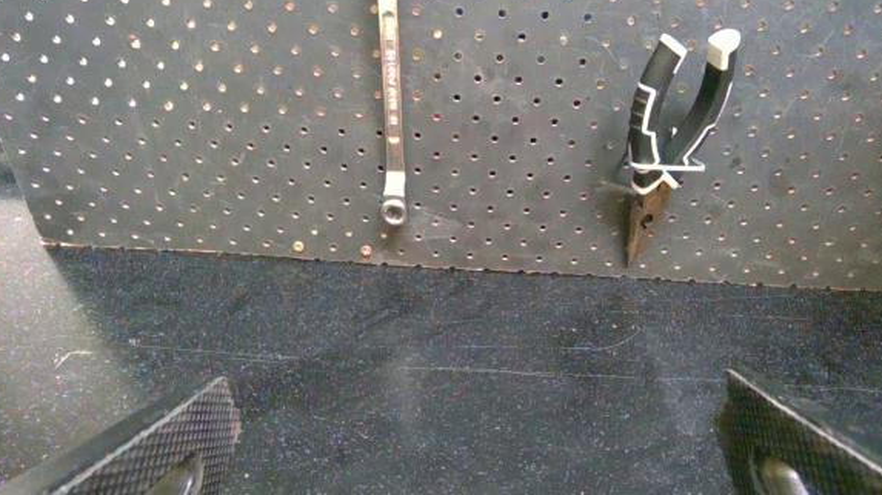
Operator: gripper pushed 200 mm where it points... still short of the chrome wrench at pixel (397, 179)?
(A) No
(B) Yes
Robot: B
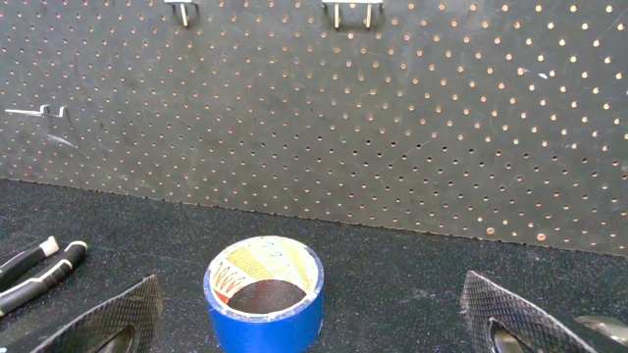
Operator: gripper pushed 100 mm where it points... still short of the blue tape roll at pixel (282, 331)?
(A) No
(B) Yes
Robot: A
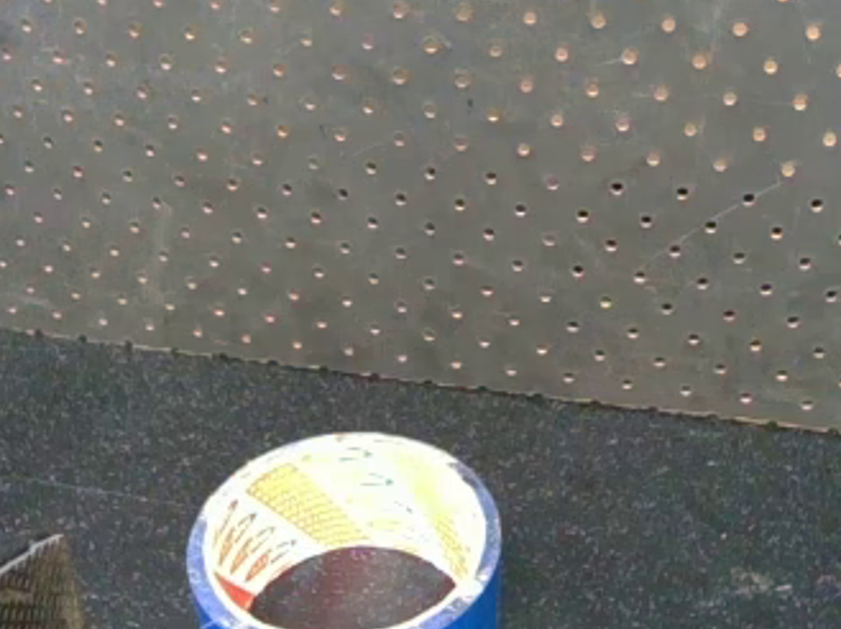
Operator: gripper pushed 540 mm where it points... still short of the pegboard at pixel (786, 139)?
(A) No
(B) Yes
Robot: A
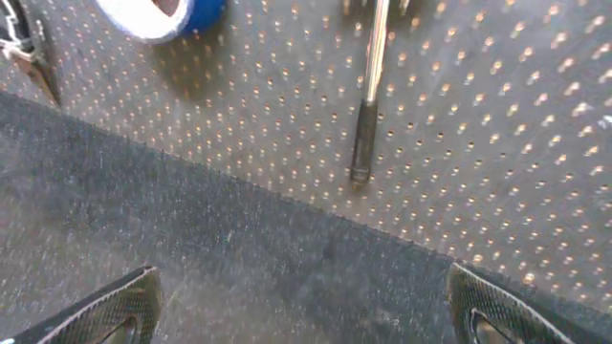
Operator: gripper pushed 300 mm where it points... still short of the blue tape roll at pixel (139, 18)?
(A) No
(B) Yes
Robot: A
